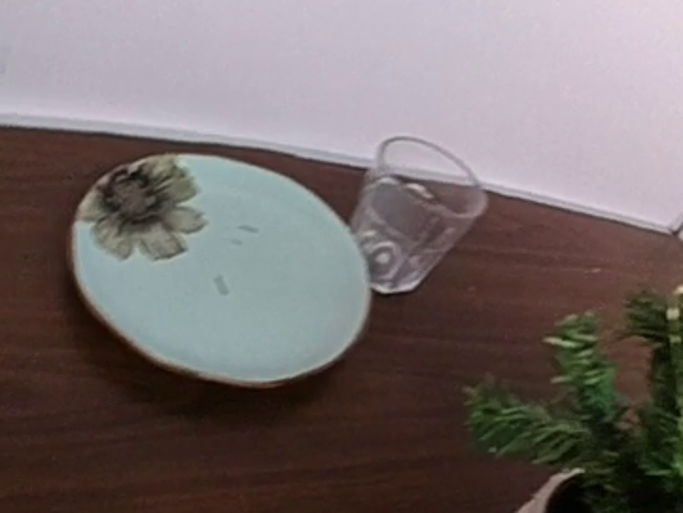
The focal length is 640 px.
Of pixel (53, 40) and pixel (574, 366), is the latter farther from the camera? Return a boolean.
False
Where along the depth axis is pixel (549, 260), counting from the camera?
~24in.
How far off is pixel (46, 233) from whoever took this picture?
~15in.
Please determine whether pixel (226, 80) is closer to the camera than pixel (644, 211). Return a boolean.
True
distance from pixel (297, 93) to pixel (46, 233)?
~10in.
